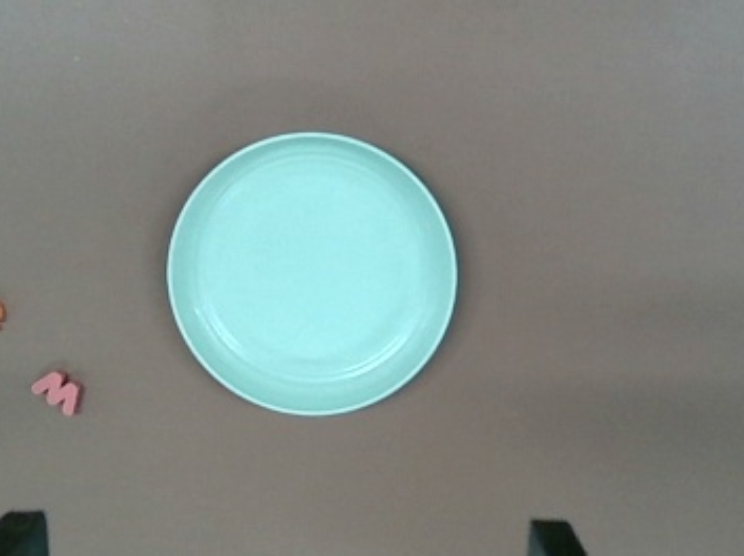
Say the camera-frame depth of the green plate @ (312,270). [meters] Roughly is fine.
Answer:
0.58m
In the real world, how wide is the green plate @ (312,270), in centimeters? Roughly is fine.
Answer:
20cm
